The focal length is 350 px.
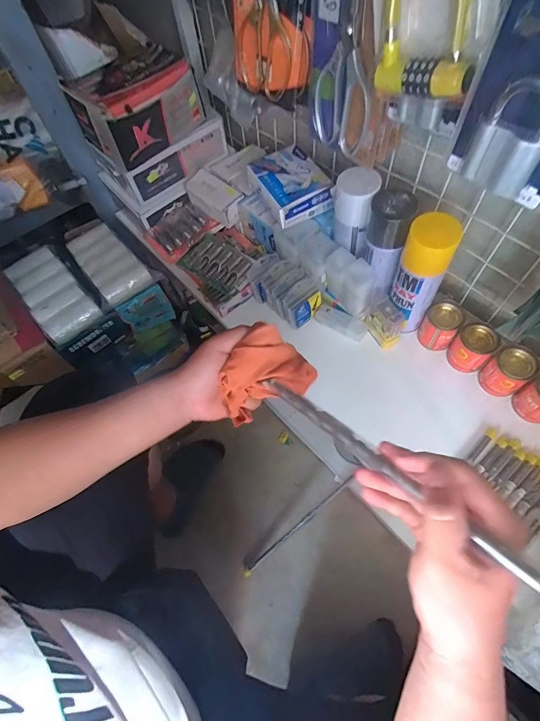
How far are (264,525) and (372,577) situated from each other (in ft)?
0.85

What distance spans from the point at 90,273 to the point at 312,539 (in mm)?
739

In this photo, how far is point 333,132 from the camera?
1.613ft

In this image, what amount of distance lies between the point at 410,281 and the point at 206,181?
453 mm

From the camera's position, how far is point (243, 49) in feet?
1.66

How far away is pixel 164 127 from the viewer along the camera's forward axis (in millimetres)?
630

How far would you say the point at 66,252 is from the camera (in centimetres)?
74.1

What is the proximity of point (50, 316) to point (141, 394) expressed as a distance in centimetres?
35.7

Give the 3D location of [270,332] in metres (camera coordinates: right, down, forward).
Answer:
(0.000, -0.030, 0.385)

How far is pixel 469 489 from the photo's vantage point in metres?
0.24

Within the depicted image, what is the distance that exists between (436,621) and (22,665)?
280mm

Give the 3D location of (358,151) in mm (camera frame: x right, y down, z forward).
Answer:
(118, -277, 474)

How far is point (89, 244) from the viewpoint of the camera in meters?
0.73

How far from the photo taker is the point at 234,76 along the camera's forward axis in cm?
55.9

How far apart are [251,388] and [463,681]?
0.28 metres

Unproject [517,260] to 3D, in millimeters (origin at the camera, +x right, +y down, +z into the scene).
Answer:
(334, -134, 473)

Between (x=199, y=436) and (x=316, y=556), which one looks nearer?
(x=316, y=556)

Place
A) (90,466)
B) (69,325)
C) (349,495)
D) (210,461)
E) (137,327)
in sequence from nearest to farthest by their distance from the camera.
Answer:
(90,466) → (69,325) → (137,327) → (349,495) → (210,461)

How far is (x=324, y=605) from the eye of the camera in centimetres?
72.6

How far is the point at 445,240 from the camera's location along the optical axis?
43.9 centimetres

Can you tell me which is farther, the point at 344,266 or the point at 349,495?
the point at 349,495

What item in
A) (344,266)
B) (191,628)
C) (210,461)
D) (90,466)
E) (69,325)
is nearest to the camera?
(90,466)

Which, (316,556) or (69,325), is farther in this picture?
(316,556)
